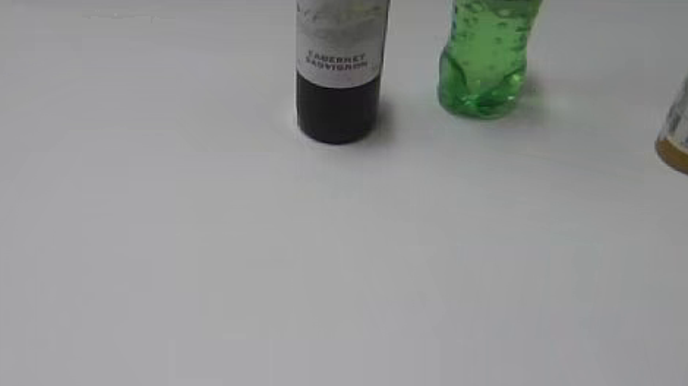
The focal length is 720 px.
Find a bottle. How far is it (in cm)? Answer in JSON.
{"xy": [343, 0], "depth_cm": 47.5}
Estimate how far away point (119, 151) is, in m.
0.57
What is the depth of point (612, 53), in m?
0.62
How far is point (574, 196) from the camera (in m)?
0.51
